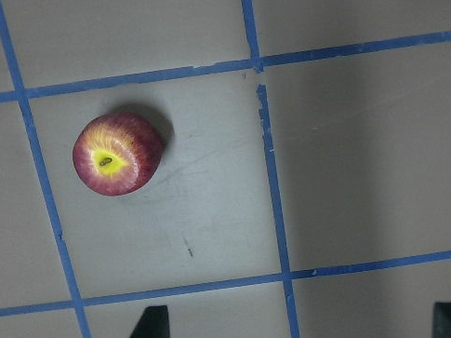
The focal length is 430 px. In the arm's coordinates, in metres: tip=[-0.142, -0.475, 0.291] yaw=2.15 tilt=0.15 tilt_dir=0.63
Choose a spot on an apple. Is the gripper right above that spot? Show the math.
Apple: pixel (118, 147)
Where the gripper would land: (274, 141)
Offset right in the picture ≈ -0.144 m
Offset up in the picture ≈ 0.008 m
Picture right, in the arm's axes = (cos(yaw), sin(yaw)) = (cos(2.15), sin(2.15)) = (-0.547, 0.837)
Picture up, in the arm's axes = (-sin(yaw), cos(yaw)) = (-0.837, -0.547)
Move = offset right * picture right + offset up * picture up = -0.144 * (-0.547, 0.837) + 0.008 * (-0.837, -0.547) = (0.072, -0.125) m
Target = tip + move = (-0.142, -0.475) + (0.072, -0.125) = (-0.070, -0.600) m
Distance to move = sqrt(0.072^2 + (-0.125)^2) = 0.144 m
Lined up (within 0.02 m)? 0.144 >= 0.02, so no
